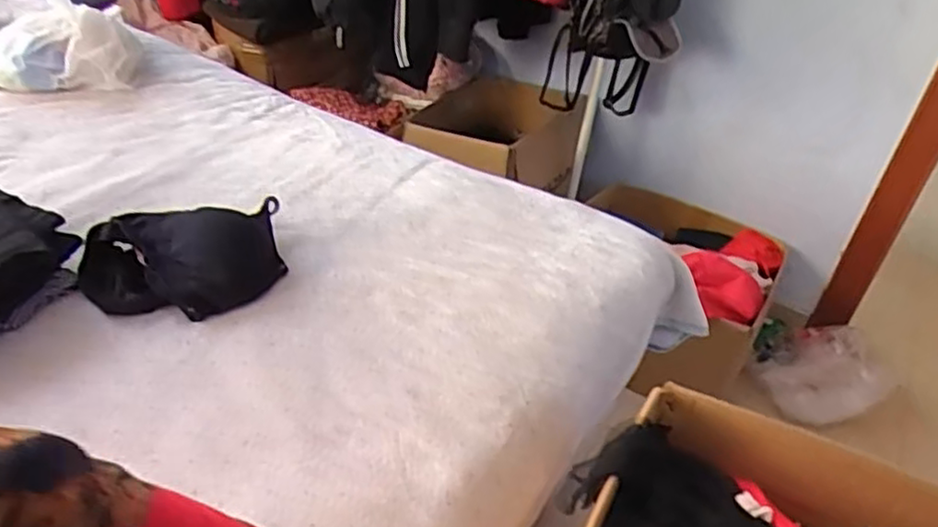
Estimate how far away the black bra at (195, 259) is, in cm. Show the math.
Opposite edges: (77, 281), (282, 257)
True size: about 24.6 cm
Apparent size = sqrt((282 - 77)^2 + (281 - 257)^2) = 206 px
Focal length: about 690 px
Depth = focal length * true size / apparent size = 690 * 24.6 / 206 = 82.4 cm
